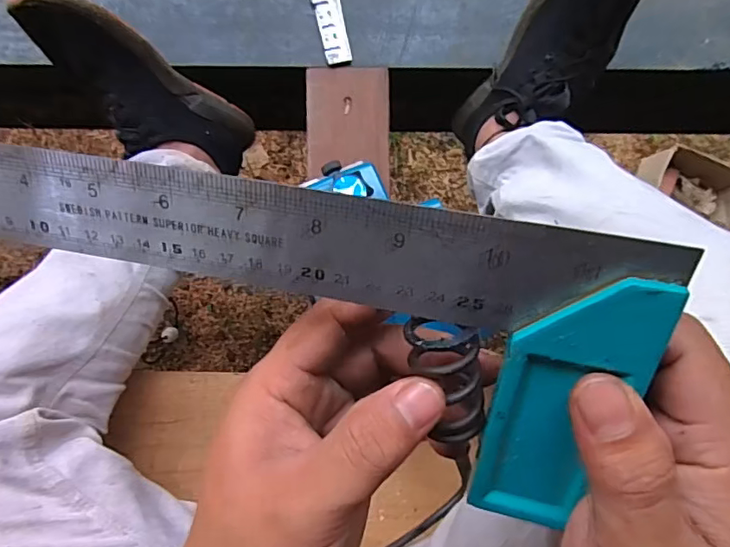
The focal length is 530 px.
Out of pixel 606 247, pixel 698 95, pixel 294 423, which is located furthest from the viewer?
pixel 698 95

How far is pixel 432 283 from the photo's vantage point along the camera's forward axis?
0.162m

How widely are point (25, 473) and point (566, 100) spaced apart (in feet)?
1.849

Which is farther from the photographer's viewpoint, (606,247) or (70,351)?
(70,351)

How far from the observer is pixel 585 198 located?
0.385m

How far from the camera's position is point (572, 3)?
19.76 inches

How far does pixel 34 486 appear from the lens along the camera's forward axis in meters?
0.341

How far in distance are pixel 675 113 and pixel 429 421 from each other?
85.8 cm

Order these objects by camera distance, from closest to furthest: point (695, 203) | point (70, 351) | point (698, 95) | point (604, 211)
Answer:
point (604, 211) < point (70, 351) < point (698, 95) < point (695, 203)

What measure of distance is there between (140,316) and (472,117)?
421 mm

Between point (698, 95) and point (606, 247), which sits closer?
point (606, 247)

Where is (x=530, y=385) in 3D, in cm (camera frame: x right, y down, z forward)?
(5.1, 3.5, 16.9)

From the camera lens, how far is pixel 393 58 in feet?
1.940

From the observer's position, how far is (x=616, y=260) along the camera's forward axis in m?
0.148

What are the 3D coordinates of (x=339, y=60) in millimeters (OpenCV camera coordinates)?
(-29, -234, 585)

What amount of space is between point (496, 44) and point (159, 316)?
45.4 centimetres

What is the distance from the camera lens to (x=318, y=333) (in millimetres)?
193

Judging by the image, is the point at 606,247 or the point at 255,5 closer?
the point at 606,247

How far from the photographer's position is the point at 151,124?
0.537 metres

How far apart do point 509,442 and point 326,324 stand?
0.074 m

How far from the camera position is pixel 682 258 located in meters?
0.145

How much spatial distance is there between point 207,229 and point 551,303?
10.7 cm

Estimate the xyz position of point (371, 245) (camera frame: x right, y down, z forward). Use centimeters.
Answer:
(0.2, -0.8, 16.0)
